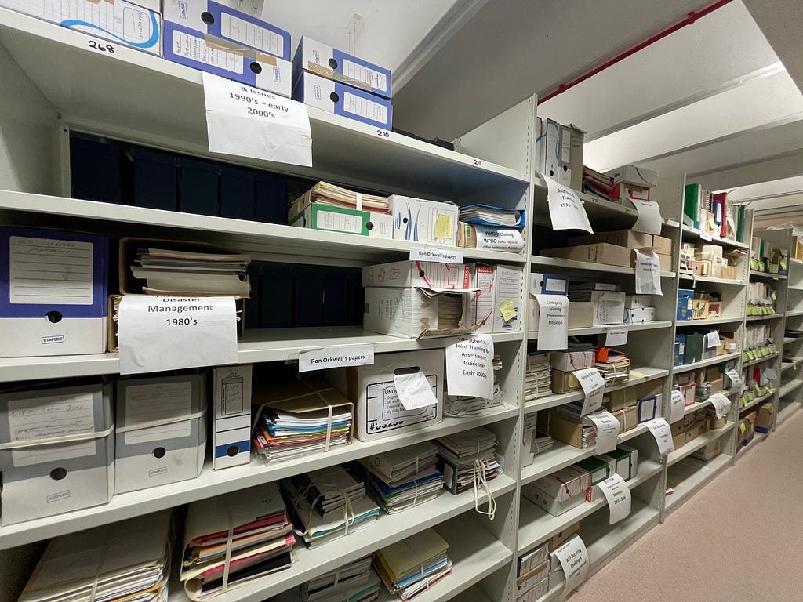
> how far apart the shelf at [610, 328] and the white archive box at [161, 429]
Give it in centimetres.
185.5 cm
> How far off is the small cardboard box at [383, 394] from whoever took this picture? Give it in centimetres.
122.7 cm
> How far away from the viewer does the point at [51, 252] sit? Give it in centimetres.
84.5 cm
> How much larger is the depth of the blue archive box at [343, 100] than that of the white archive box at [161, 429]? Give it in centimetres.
17.9 cm
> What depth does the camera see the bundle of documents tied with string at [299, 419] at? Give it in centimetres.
110.5 cm
